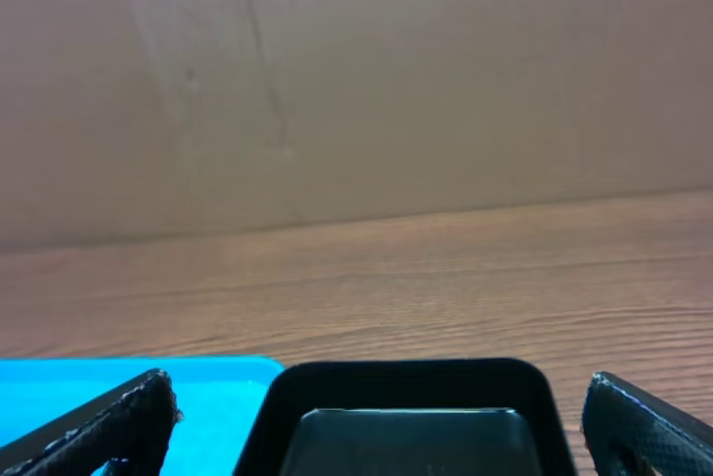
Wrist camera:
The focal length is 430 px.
Relative to the gripper's fingertips, the blue tray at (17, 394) is positioned 32.5 centimeters left, 21.7 centimeters down and 21.4 centimeters forward.
